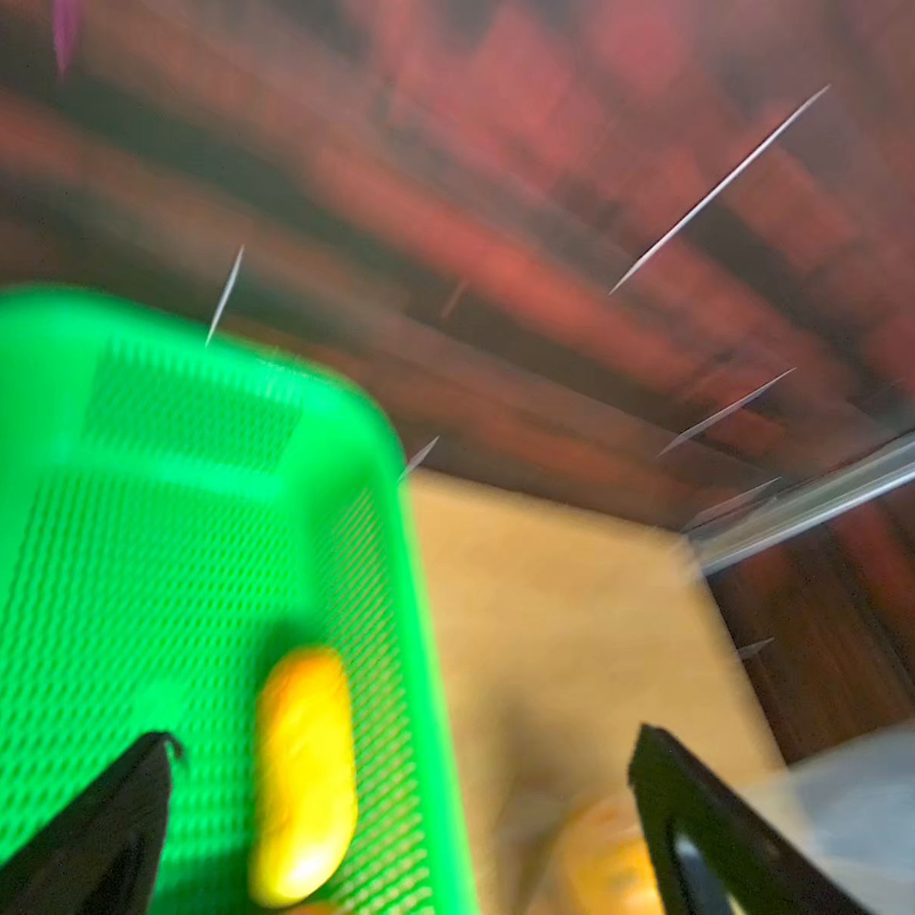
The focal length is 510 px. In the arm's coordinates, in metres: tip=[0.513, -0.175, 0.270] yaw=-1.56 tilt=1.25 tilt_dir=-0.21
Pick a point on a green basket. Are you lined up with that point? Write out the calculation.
Green basket: at (133, 516)
Spot straight below the gripper: (119, 868)
Offset right in the image: about -0.049 m, after correcting for the viewing angle (in raw pixels, the point is right of the landing spot)
Offset up in the image: about 0.172 m
Image right, in the arm's axes = (cos(yaw), sin(yaw)) = (cos(-1.56), sin(-1.56)) = (0.011, -1.000)
Image up, in the arm's axes = (-sin(yaw), cos(yaw)) = (1.000, 0.011)
Move = offset right * image right + offset up * image up = -0.049 * (0.011, -1.000) + 0.172 * (1.000, 0.011) = (0.171, 0.051) m
Goal = tip + move = (0.513, -0.175) + (0.171, 0.051) = (0.684, -0.124) m
Distance to move = sqrt(0.171^2 + 0.051^2) = 0.178 m
Lined up (within 0.02 m)? 0.178 >= 0.02, so no
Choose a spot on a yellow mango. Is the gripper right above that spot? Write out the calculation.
Yellow mango: at (301, 719)
Spot straight below the gripper: (119, 868)
Offset right in the image: about 0.067 m
Offset up in the image: about 0.062 m
Image right, in the arm's axes = (cos(yaw), sin(yaw)) = (cos(-1.56), sin(-1.56)) = (0.011, -1.000)
Image up, in the arm's axes = (-sin(yaw), cos(yaw)) = (1.000, 0.011)
Move = offset right * image right + offset up * image up = 0.067 * (0.011, -1.000) + 0.062 * (1.000, 0.011) = (0.063, -0.066) m
Goal = tip + move = (0.513, -0.175) + (0.063, -0.066) = (0.576, -0.241) m
Distance to move = sqrt(0.063^2 + (-0.066)^2) = 0.091 m
Lined up (within 0.02 m)? 0.091 >= 0.02, so no
